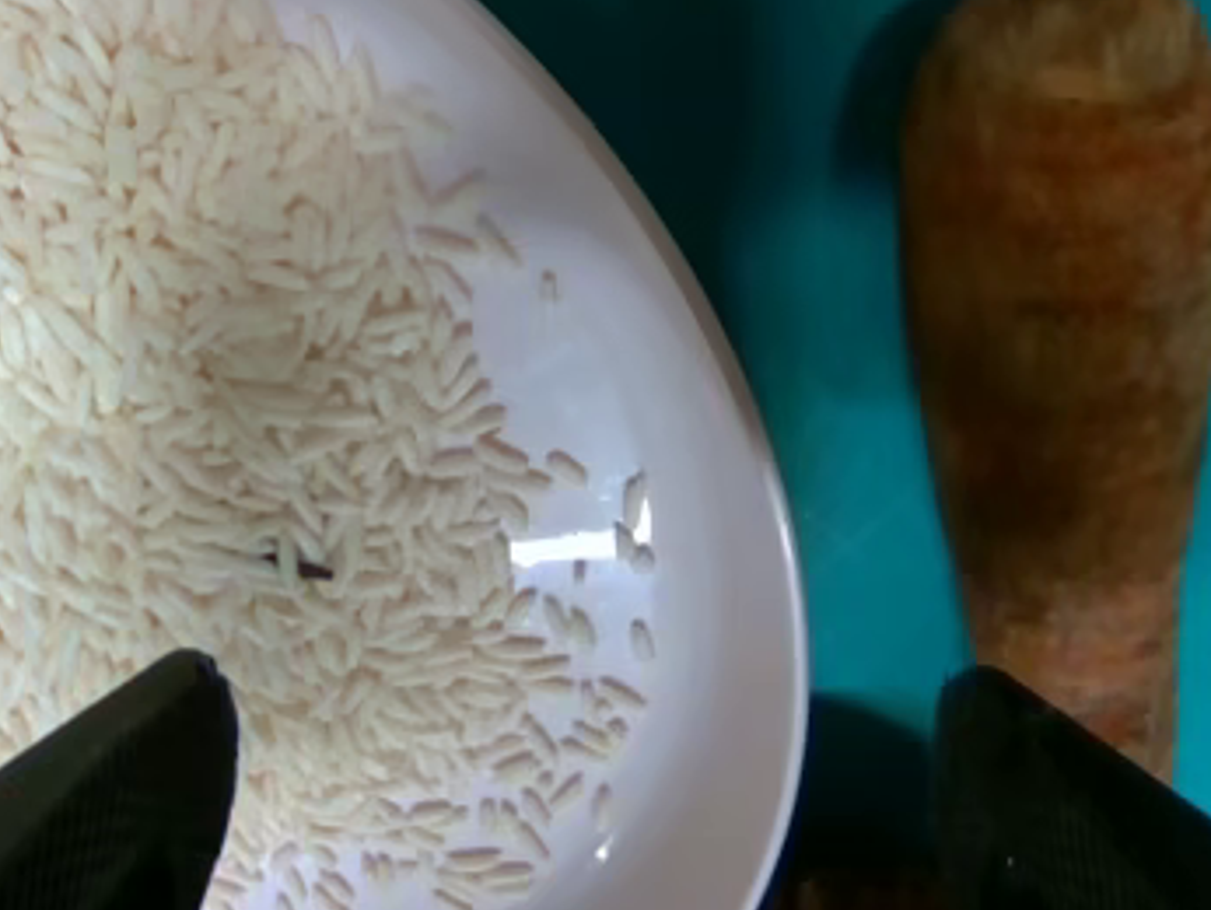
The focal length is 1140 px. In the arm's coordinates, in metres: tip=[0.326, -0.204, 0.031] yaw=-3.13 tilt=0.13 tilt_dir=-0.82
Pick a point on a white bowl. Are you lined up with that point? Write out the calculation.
White bowl: at (610, 365)
Spot straight below the gripper: (601, 542)
Error right in the image ~ 0.000 m
Error up in the image ~ 0.021 m
Image right, in the arm's axes = (cos(yaw), sin(yaw)) = (cos(-3.13), sin(-3.13)) = (-1.000, -0.012)
Image up, in the arm's axes = (-sin(yaw), cos(yaw)) = (0.012, -1.000)
Move = error right * image right + error up * image up = 0.000 * (-1.000, -0.012) + 0.021 * (0.012, -1.000) = (0.000, -0.021) m
New position = tip + move = (0.326, -0.204) + (0.000, -0.021) = (0.326, -0.225) m
Length of the move = sqrt(0.000**2 + (-0.021)**2) = 0.021 m
Lined up (within 0.02 m)? 0.021 >= 0.02, so no
